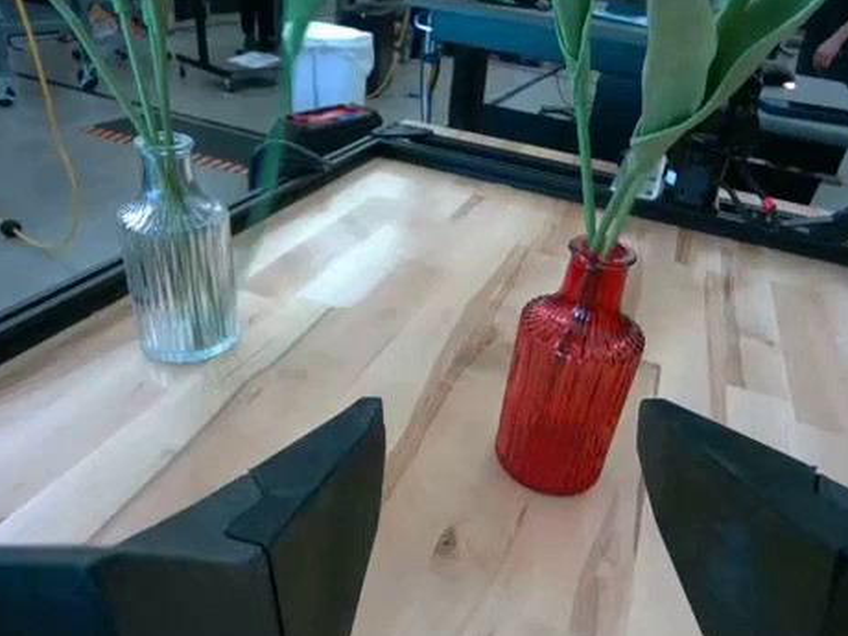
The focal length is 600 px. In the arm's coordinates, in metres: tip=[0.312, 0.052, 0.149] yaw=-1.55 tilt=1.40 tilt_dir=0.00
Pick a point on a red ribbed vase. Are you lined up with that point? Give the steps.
Red ribbed vase: at (568, 380)
Going straight down, the gripper lands: below the picture
Gap right in the picture ≈ 0.048 m
Gap up in the picture ≈ 0.133 m
Picture right, in the arm's axes = (cos(yaw), sin(yaw)) = (cos(-1.55), sin(-1.55)) = (0.021, -1.000)
Picture up, in the arm's axes = (-sin(yaw), cos(yaw)) = (1.000, 0.021)
Move = gap right × picture right + gap up × picture up = 0.048 × (0.021, -1.000) + 0.133 × (1.000, 0.021) = (0.134, -0.045) m
New position = tip + move = (0.312, 0.052) + (0.134, -0.045) = (0.446, 0.007) m
Length of the move = √(0.134² + (-0.045)²) = 0.141 m
Lined up (within 0.02 m)? 0.141 ≥ 0.02, so no
